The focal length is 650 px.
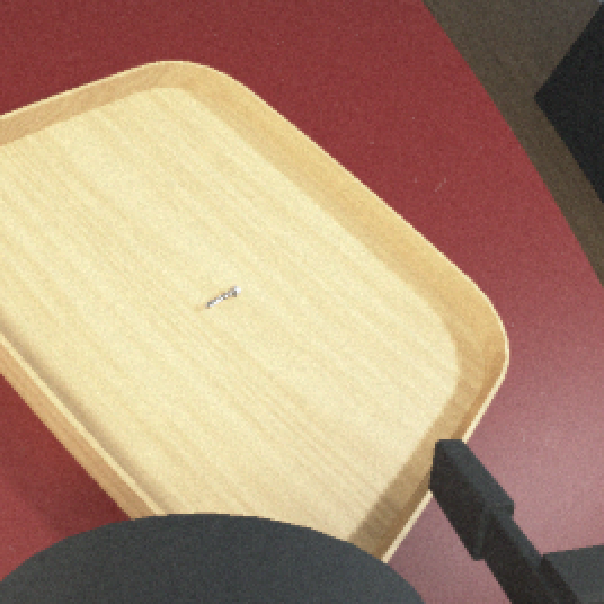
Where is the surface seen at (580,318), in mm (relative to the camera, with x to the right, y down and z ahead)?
(208, 14, 454)

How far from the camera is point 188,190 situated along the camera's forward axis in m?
0.355

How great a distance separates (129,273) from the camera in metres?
0.305

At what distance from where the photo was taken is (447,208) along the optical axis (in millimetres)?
460

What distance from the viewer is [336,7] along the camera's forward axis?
1.964 feet

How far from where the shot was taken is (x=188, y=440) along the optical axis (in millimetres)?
268

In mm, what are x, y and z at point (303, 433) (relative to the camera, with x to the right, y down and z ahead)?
(1, 61, 295)

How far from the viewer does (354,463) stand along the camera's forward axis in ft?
0.975

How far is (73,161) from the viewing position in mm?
332

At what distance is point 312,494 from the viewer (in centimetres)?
27.8
